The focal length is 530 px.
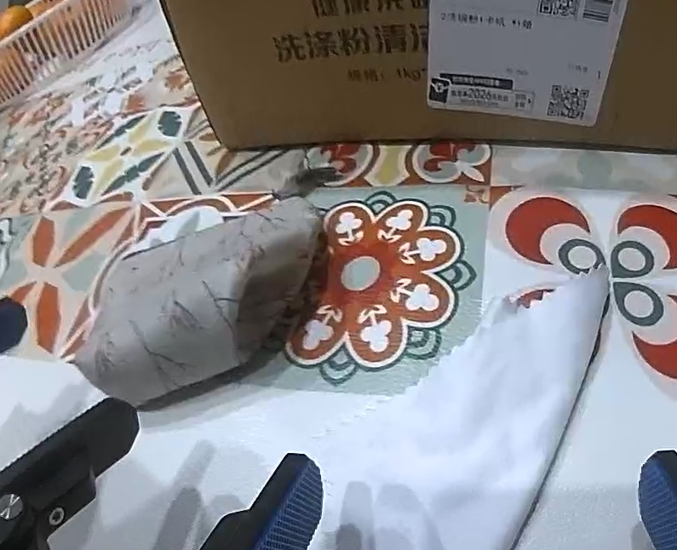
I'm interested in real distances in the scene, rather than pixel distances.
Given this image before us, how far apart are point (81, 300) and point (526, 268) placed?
19.9 centimetres

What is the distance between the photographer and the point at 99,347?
162mm

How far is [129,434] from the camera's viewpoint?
0.134 m

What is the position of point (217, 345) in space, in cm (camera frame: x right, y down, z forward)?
(-3.8, 2.1, 16.1)

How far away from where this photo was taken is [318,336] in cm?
18.2

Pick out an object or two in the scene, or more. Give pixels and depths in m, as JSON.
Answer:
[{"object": "white cloth", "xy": [497, 430], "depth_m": 0.141}]

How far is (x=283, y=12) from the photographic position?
0.199m

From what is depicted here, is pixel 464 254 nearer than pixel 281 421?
No

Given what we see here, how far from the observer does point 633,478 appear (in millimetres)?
121

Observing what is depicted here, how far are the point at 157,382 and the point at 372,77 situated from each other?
0.147m

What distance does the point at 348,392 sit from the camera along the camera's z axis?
0.539ft

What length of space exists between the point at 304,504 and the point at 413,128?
0.574 feet

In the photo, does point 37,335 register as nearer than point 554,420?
No

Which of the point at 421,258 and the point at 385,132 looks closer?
the point at 421,258

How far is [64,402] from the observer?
19.5 centimetres

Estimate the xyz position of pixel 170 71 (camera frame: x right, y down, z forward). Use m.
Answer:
(-0.142, -0.160, 0.386)

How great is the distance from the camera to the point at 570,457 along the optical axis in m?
0.131

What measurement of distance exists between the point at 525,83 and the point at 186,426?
18.3 cm
